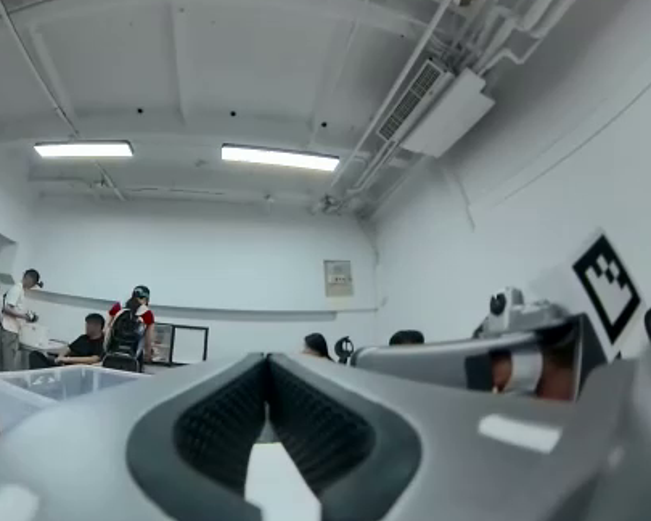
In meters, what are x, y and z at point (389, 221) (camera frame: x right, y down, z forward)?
(0.951, -0.562, 3.608)

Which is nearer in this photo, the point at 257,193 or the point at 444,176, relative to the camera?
the point at 444,176

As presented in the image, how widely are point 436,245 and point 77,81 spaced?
4276mm

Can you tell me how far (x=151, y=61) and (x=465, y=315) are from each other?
3.874m

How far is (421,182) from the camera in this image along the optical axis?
9.802ft

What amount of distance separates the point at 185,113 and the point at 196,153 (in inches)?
24.90

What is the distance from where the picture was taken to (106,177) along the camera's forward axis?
2.084 metres

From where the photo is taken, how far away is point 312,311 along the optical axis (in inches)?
132.77

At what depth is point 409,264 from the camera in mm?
3246

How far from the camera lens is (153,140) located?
193.4cm

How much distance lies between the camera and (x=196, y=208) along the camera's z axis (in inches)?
121.21

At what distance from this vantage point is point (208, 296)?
9.523 feet

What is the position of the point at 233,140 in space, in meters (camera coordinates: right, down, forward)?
(-0.909, -1.255, 2.199)

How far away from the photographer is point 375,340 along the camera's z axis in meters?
3.626

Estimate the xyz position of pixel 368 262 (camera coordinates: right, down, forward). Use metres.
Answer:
(0.672, 0.040, 3.861)

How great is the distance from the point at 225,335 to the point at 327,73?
320.8 cm

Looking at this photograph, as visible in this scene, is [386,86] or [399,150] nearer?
[386,86]

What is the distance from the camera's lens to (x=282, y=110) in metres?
2.247

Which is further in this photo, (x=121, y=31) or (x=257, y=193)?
(x=257, y=193)

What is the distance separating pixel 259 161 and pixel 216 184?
1.086m

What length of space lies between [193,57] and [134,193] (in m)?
2.243
